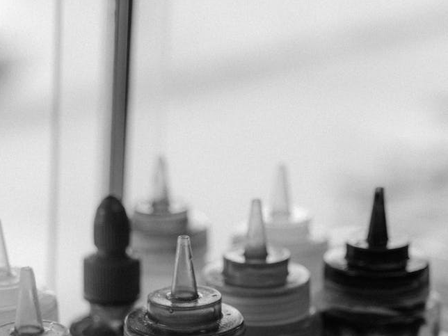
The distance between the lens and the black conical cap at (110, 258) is 0.798 meters.
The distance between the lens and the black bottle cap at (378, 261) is 0.832 meters.
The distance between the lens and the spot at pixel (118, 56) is 1.051 meters.
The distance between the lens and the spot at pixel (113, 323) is 0.804 meters.
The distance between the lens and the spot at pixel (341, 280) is 0.839 meters.
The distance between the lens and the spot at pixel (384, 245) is 0.837 meters.
